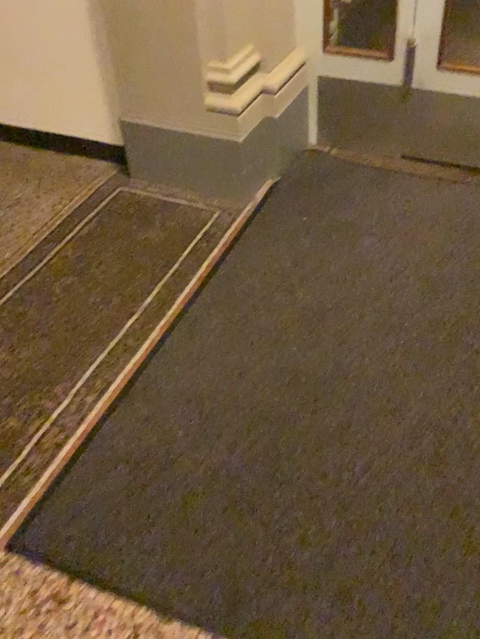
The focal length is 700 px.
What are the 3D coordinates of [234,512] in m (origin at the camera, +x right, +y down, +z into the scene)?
(-0.01, 0.47, 1.74)

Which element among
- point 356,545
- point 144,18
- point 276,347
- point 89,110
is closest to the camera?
point 356,545

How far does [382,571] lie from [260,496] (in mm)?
343

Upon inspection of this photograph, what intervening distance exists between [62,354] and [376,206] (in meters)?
1.31

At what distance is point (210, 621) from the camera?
61.3 inches

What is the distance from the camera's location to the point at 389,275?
7.79 feet

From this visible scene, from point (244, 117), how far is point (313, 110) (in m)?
0.50

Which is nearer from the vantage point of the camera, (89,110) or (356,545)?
(356,545)

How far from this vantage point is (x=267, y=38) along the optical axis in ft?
8.53

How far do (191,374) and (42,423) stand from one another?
435 mm

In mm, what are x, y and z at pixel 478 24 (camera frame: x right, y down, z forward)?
(1461, -1807, 4172)

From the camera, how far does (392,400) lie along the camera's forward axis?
197 cm

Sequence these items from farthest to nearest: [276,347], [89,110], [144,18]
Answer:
[89,110] > [144,18] > [276,347]

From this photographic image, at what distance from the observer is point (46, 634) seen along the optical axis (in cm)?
156

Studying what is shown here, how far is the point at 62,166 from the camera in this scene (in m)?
3.04

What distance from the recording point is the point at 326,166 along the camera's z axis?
9.57ft

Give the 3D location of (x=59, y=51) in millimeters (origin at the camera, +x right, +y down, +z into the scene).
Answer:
(-711, -1057, 2743)

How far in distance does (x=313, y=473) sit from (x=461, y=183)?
1531 mm

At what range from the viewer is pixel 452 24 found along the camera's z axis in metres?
4.17

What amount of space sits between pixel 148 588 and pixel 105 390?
0.62 meters

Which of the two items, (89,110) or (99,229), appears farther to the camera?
(89,110)

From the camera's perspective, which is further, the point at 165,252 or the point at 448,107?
the point at 448,107

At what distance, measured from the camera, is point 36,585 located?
5.39 ft
